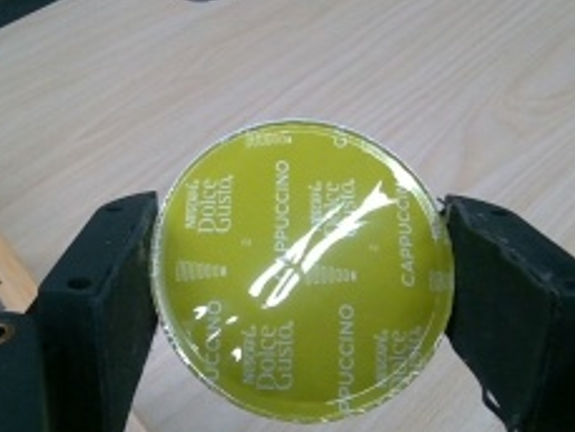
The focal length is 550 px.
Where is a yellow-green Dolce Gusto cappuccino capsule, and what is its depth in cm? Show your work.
Pixel: (302, 257)
Edges: (302, 121), (302, 420)
Apparent size = 420 - 121 = 299 px
Real size: about 4.8 cm
Depth = focal length * real size / apparent size = 550 * 4.8 / 299 = 8.8 cm
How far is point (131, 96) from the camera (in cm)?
36.2
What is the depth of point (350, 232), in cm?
8.6
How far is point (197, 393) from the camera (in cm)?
22.8
